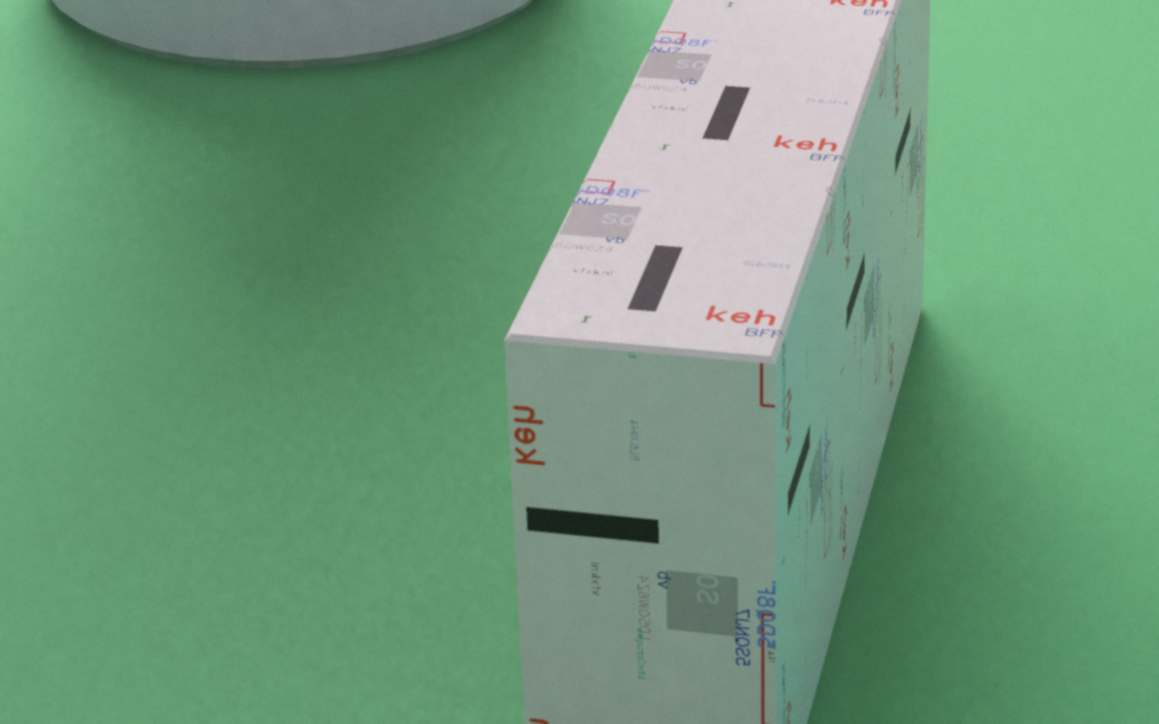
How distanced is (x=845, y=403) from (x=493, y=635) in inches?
2.87

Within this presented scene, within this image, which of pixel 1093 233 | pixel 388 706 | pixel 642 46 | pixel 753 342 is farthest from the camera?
pixel 642 46

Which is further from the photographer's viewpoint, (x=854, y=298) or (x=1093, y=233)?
(x=1093, y=233)

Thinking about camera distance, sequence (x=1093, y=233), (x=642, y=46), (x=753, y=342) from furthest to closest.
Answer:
(x=642, y=46) > (x=1093, y=233) > (x=753, y=342)

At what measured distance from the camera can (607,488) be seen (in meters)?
0.465

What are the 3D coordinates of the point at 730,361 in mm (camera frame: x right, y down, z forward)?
(22, 0, 449)

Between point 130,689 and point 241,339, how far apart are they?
118 mm

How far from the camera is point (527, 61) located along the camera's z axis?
74.3 centimetres

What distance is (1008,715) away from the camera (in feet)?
1.694

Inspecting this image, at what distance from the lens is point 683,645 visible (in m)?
0.476

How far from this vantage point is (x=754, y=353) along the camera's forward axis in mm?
449

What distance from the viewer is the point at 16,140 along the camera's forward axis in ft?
2.346

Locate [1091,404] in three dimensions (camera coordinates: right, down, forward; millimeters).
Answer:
(98, 8, 600)

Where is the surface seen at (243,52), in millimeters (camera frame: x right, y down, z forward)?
(-79, -73, 738)

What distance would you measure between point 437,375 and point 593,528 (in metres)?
0.153

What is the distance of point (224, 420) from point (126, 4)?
0.568 feet

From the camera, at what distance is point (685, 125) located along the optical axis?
51.3 cm

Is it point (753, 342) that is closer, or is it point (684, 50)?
point (753, 342)

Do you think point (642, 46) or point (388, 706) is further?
point (642, 46)

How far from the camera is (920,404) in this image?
1.976 ft

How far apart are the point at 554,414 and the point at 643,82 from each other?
88mm

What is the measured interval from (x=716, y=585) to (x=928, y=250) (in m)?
0.202

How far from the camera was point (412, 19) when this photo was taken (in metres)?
0.740
